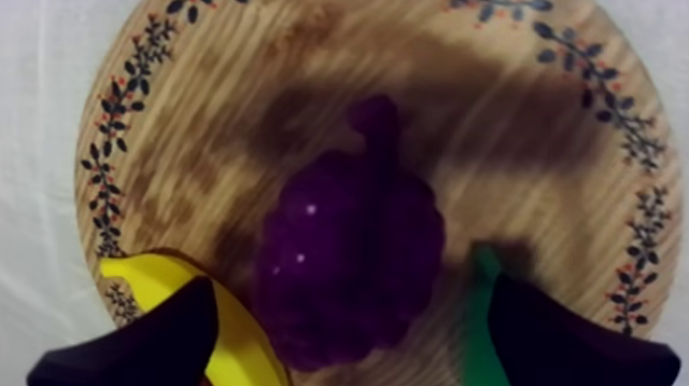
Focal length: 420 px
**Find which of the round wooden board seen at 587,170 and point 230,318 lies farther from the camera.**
point 230,318

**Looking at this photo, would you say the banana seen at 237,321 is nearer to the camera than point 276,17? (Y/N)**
N

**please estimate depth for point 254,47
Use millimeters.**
170

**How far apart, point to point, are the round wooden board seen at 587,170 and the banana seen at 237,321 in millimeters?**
181

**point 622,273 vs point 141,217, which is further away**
point 141,217

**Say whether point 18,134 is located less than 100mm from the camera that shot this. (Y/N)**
N

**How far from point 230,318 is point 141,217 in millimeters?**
74

